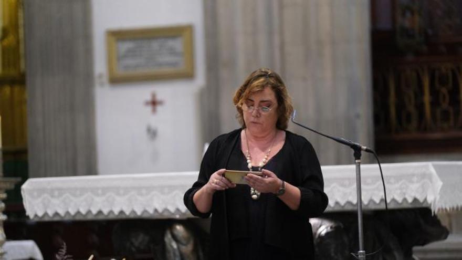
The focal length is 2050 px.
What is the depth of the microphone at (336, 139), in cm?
981.2
